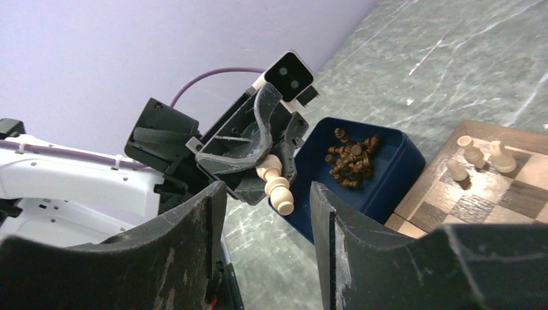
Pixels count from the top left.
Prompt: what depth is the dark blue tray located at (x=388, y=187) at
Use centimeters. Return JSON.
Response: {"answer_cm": 34.4}

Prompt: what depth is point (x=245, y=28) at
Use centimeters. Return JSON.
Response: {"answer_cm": 65.2}

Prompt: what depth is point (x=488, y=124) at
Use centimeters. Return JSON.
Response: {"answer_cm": 31.7}

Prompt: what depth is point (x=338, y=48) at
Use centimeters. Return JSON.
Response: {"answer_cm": 75.2}

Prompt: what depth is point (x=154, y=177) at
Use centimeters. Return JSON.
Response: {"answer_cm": 33.7}

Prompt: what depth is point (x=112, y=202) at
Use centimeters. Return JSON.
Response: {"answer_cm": 33.9}

